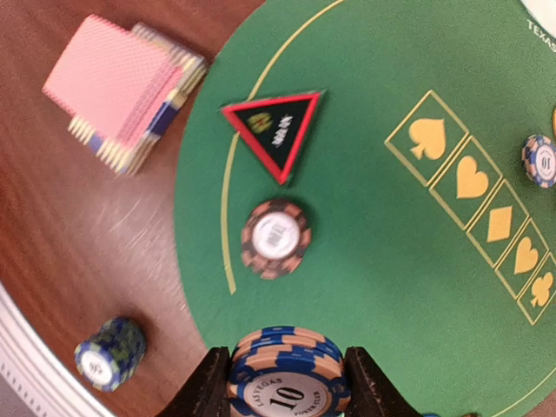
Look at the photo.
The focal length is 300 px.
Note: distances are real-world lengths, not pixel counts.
range the spot at pixel column 242, row 120 to the spot at pixel column 425, row 360:
22.2 cm
the spot at pixel column 226, row 227 depth estimate:
18.9 cm
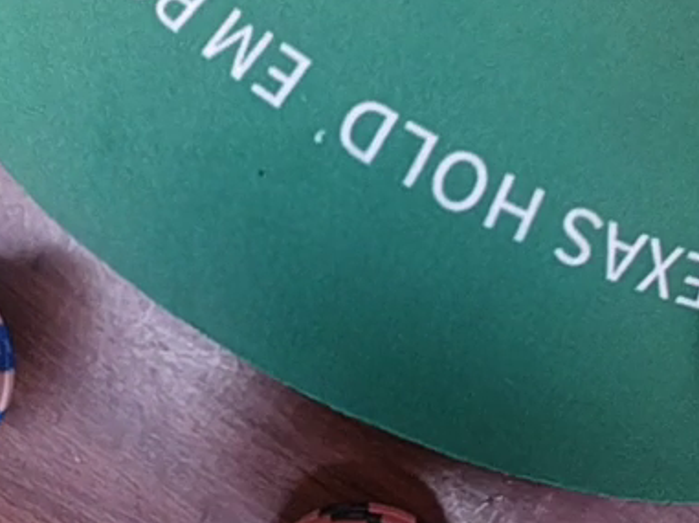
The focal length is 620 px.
range the spot at pixel column 294, row 457 to the spot at pixel column 323, row 426:
0.9 cm
the spot at pixel column 294, row 457 depth estimate:
12.1 cm
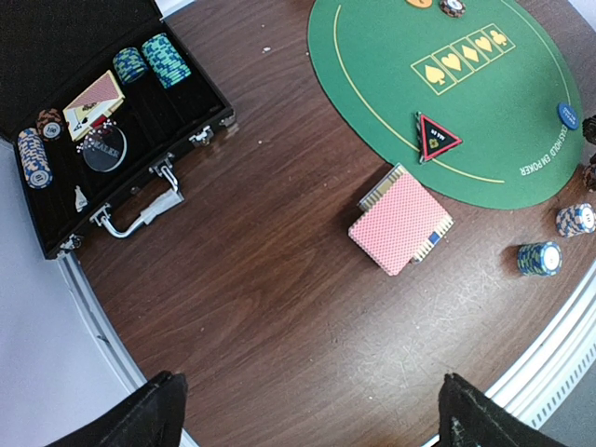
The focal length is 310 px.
range the spot at pixel column 499, row 271 to the spot at pixel column 381, row 225:
17.6 cm
the spot at pixel column 104, row 20 depth estimate:
29.2 cm
